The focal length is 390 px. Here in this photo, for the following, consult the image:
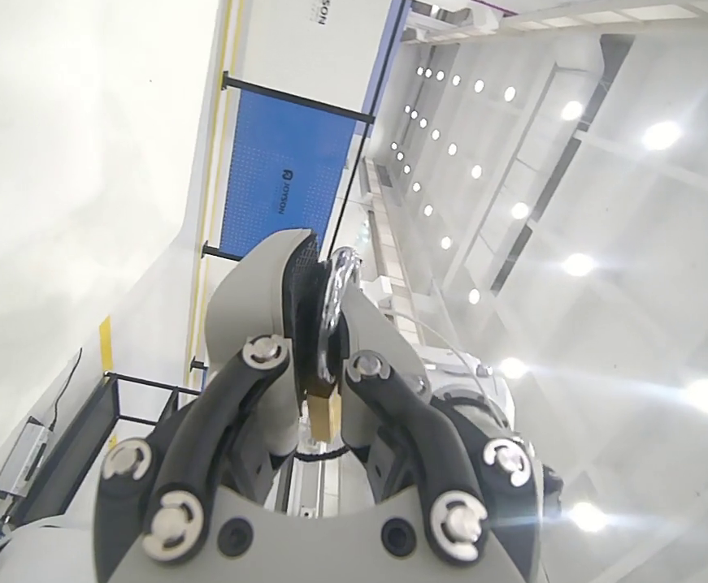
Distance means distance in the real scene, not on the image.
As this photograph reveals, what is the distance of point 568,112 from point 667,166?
2869 mm

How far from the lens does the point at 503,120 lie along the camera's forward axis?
10437 millimetres

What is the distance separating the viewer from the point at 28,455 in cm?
137.5

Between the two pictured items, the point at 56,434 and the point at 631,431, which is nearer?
the point at 56,434

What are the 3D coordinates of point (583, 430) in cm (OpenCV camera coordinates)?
(424.0, 258.0, 748.3)

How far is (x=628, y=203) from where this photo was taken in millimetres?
7370

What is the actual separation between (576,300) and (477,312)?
2.909 meters

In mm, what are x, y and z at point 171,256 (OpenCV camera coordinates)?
(-1391, -268, 2863)

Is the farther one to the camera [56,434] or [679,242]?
[679,242]

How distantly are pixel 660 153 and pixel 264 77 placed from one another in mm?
7414

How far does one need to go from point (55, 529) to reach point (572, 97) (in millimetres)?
10967

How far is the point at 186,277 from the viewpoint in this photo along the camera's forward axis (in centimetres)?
345.1

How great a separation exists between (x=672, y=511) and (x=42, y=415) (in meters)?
7.947

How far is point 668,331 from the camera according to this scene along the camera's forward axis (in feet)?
21.167

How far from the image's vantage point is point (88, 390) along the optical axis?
1.976 metres

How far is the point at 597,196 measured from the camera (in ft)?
26.150

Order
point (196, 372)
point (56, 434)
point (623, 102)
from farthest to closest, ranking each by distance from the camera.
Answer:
1. point (623, 102)
2. point (196, 372)
3. point (56, 434)

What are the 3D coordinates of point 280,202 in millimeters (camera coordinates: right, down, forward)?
(-659, -796, 3411)

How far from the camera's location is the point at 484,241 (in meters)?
10.596

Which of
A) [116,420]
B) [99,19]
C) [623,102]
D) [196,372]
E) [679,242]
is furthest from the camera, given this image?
[623,102]

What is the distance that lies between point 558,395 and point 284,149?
7529 millimetres

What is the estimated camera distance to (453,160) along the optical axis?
11.762 m

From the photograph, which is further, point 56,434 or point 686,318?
point 686,318
